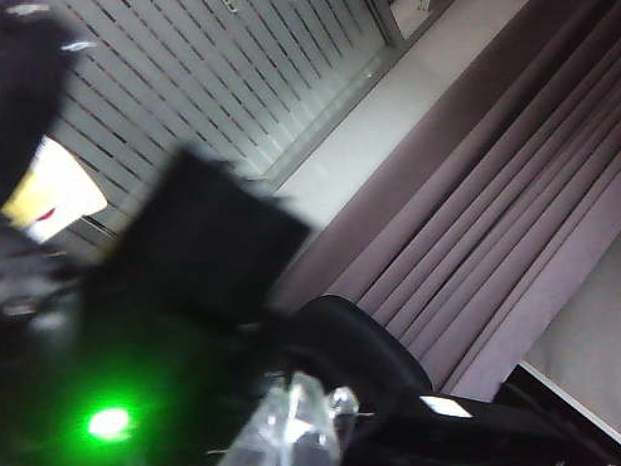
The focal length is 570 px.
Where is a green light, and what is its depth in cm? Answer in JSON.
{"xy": [108, 426], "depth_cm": 17.7}
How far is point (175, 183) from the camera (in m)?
0.19
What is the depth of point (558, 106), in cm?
148.7
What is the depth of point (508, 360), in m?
1.32
